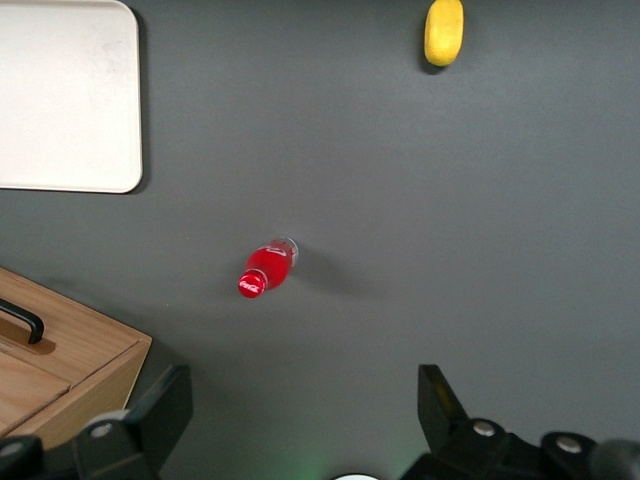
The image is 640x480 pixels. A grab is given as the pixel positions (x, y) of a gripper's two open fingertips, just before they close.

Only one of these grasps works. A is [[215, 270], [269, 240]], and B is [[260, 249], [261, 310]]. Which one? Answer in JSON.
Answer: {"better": "B", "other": "misses"}

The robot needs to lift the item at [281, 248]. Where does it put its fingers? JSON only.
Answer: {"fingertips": [[238, 254], [282, 295]]}

